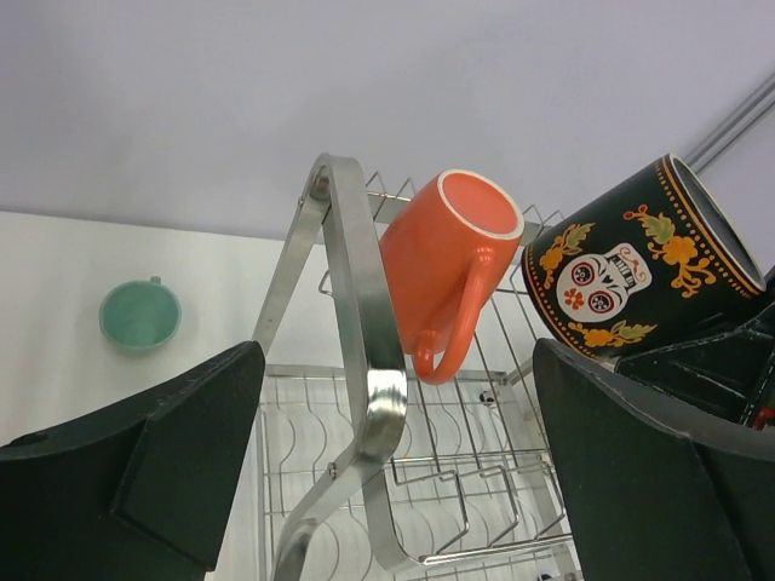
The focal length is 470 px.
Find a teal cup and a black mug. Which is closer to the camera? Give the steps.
Teal cup: pixel (141, 315), depth ≈ 59.2 cm
Black mug: pixel (630, 272), depth ≈ 27.5 cm
Depths: 27.5 < 59.2
Answer: black mug
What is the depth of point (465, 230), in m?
0.249
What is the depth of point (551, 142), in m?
0.754
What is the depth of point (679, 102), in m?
0.747
